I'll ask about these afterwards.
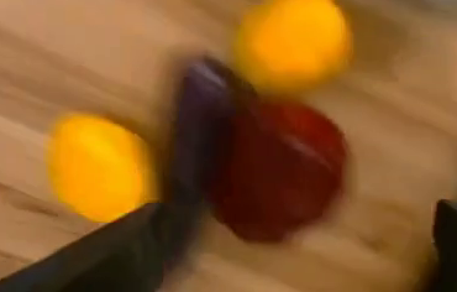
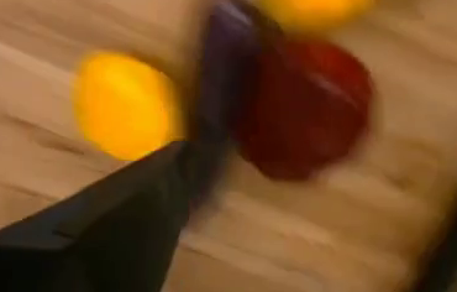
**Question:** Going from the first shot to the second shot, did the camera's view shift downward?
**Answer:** yes

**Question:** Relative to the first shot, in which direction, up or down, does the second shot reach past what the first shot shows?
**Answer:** down

